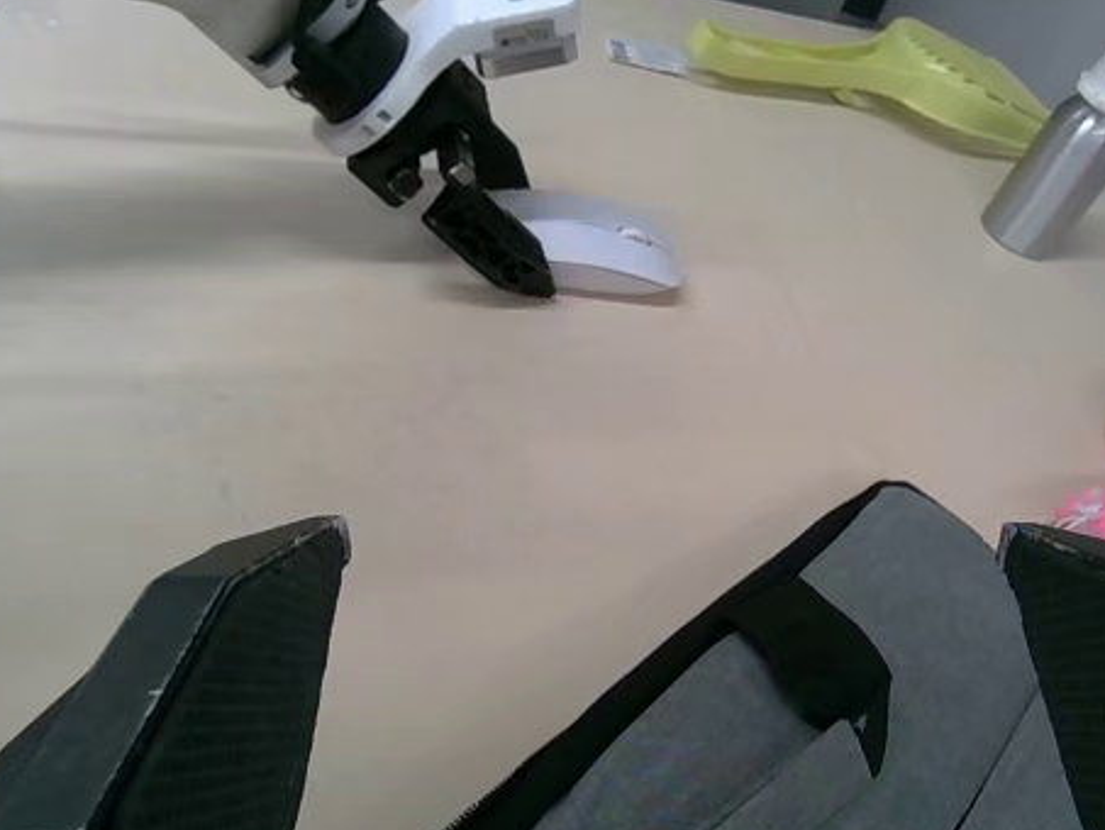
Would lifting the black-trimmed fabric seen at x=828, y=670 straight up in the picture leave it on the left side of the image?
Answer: no
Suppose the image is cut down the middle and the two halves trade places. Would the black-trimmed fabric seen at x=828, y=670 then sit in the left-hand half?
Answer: yes
